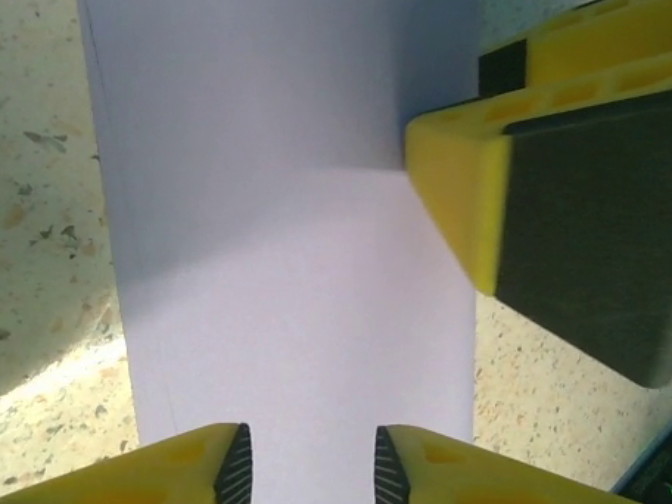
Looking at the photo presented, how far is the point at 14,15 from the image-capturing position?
0.282 ft

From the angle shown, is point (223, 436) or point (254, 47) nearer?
point (223, 436)

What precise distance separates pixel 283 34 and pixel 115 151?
4.4 cm

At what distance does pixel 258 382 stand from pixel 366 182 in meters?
0.057

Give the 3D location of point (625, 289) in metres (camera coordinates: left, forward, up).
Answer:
(-0.050, 0.103, -0.007)

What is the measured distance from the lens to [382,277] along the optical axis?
0.160 meters

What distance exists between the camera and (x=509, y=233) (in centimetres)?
10.9

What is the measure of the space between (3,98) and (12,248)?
0.98 inches

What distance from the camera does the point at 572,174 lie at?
97 millimetres

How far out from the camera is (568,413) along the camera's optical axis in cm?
27.4

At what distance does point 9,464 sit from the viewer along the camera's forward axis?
4.05 inches

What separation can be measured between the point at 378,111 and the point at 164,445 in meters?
0.096

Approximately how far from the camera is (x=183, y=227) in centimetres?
11.5

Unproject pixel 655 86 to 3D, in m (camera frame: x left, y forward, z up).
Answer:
(-0.050, 0.092, 0.026)

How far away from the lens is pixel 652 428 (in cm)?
37.1

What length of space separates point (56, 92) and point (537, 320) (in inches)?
3.88

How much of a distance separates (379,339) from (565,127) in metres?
0.089

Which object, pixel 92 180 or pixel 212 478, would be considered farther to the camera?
pixel 92 180

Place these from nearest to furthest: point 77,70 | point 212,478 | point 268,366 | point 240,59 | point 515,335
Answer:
point 212,478
point 77,70
point 240,59
point 268,366
point 515,335

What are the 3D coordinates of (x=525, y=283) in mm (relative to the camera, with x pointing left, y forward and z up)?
(-36, 113, -6)

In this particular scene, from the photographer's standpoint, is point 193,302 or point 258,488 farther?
point 258,488

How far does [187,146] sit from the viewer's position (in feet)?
0.366

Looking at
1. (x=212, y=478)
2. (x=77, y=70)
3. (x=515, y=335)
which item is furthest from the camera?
(x=515, y=335)
